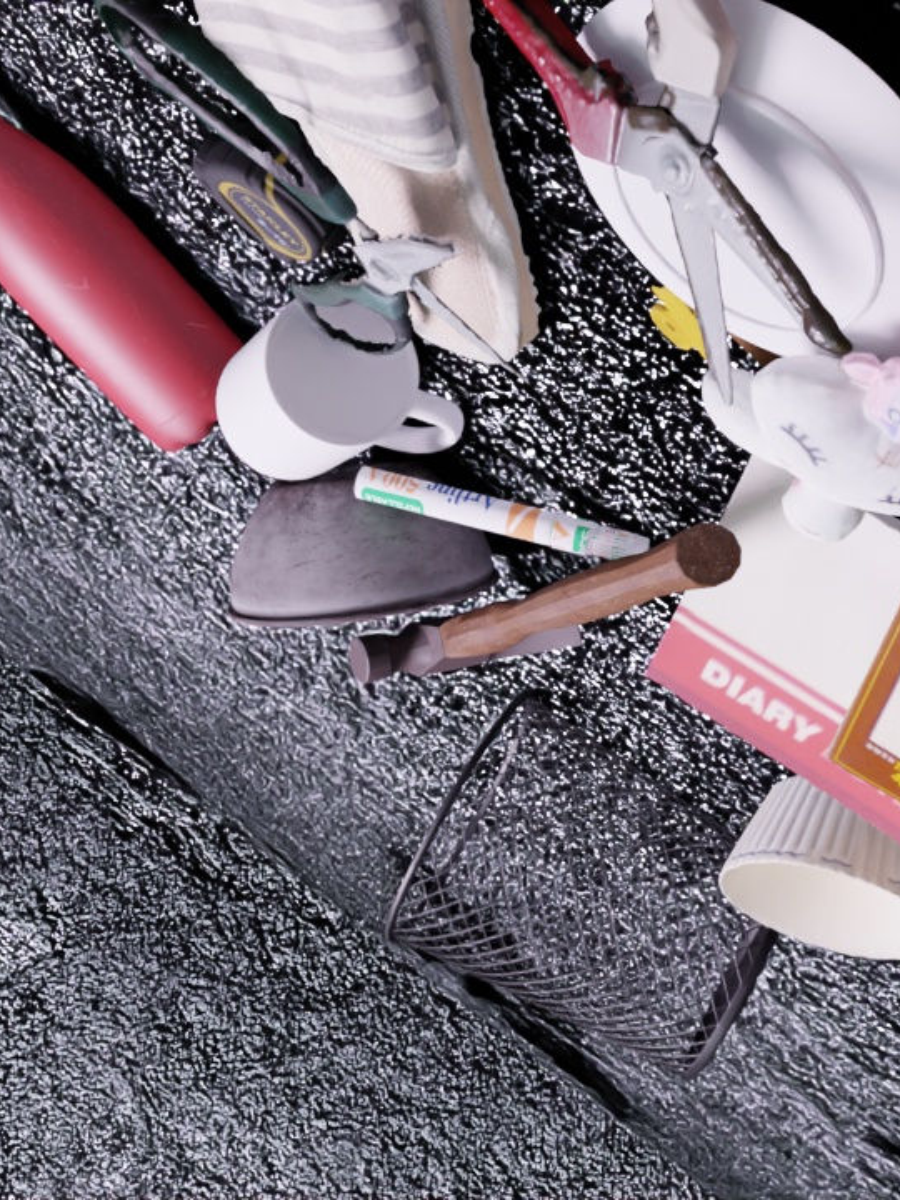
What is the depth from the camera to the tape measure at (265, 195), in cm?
64.1
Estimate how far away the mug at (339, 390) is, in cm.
74.0
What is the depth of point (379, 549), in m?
0.78
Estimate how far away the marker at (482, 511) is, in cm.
74.0
